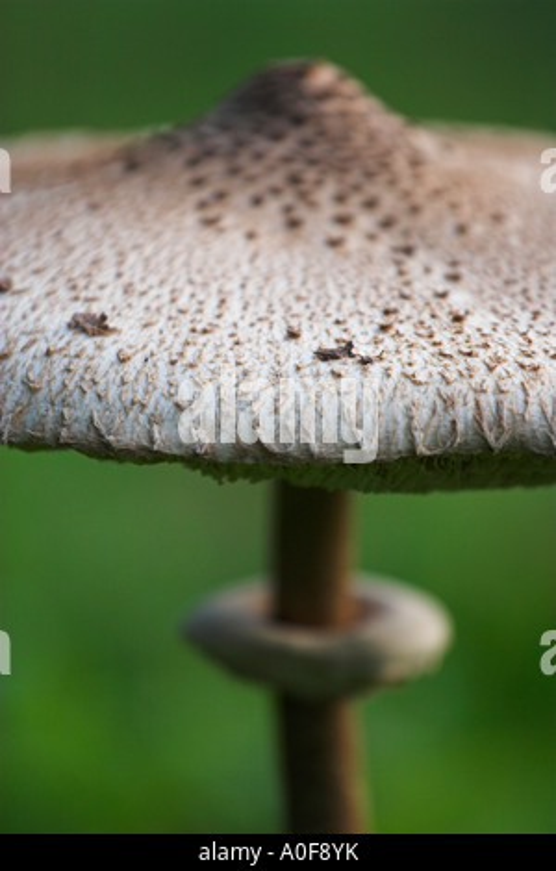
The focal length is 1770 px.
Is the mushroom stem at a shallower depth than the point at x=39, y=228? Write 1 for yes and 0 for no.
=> 0
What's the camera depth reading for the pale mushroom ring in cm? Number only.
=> 27.4
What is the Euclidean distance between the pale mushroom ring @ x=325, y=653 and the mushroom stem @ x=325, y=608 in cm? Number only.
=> 1.1
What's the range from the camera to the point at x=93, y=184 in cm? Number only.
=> 25.7
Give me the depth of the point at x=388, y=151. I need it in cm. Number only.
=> 25.8
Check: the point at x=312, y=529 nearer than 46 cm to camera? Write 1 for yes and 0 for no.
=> 1
